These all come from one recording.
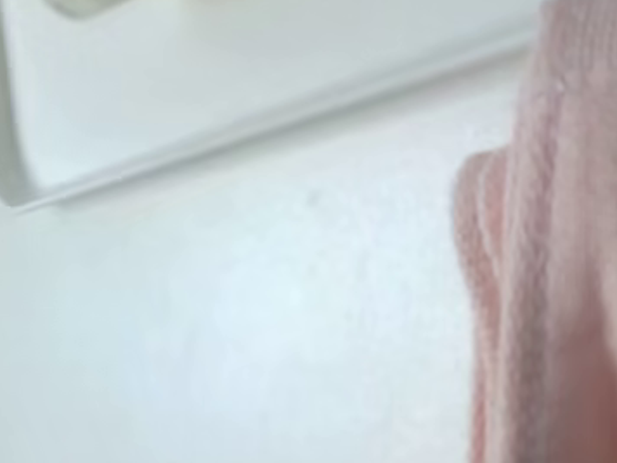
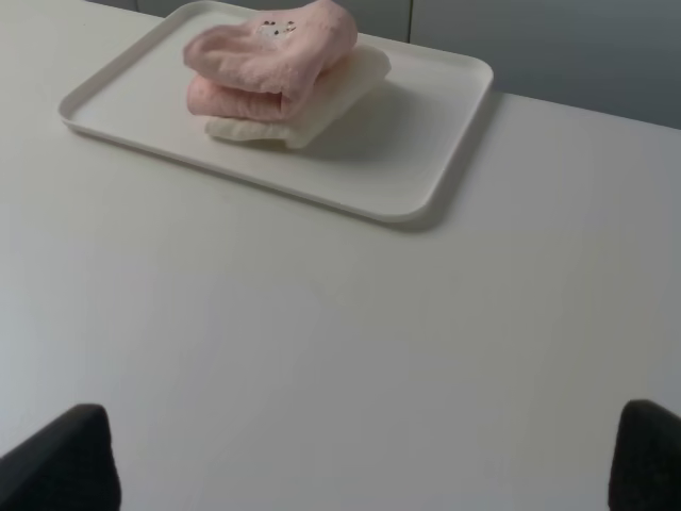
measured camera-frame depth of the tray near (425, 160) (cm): 47.5
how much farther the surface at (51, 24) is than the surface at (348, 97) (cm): 16.0
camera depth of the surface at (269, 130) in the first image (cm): 25.4
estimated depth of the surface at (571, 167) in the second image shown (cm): 46.2
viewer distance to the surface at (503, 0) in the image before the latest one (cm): 19.2
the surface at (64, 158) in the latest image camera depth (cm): 48.0
